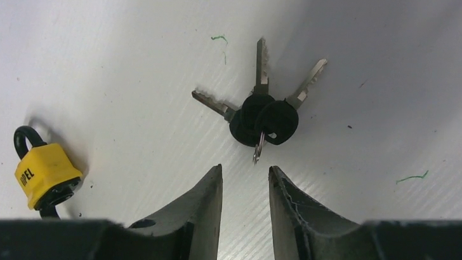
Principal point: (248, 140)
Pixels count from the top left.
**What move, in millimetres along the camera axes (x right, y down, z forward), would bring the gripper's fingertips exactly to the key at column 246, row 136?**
(1, -19, 15)

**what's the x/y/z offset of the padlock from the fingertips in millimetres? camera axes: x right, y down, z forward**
(-146, 11, 52)

